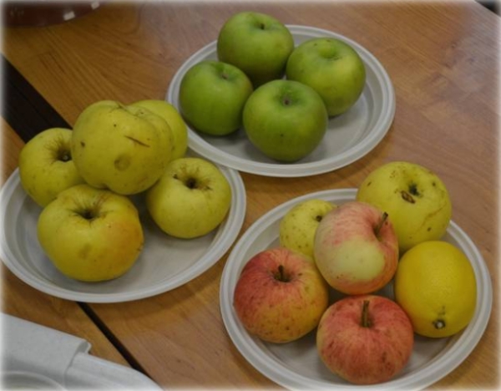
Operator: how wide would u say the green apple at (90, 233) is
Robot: 9.0 cm.
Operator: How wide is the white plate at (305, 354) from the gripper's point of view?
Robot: 21.4 cm.
